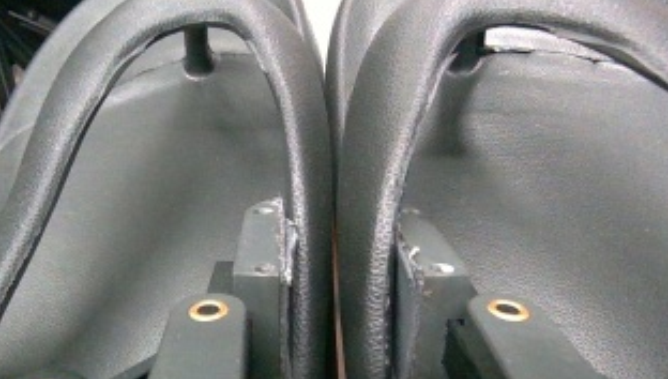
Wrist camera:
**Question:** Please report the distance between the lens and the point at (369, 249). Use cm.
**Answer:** 9.4 cm, roughly.

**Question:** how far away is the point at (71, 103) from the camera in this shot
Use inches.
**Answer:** The point at (71, 103) sits about 4.9 in away.

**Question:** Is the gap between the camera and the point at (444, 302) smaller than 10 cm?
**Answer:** yes

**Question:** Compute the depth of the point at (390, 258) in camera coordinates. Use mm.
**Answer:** Estimated at 93 mm.

